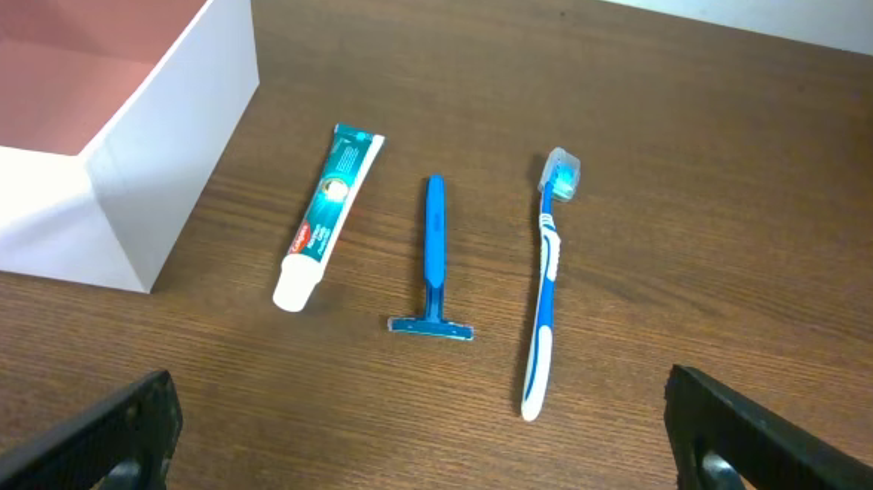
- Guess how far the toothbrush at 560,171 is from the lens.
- 32.6 cm
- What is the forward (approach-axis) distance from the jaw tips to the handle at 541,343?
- 12.6 cm
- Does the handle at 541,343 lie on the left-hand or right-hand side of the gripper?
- right
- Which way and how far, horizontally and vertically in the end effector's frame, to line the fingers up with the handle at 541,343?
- 6.6 cm right and 8.7 cm down
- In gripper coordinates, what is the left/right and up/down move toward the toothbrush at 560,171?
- 10.0 cm right and 3.4 cm down
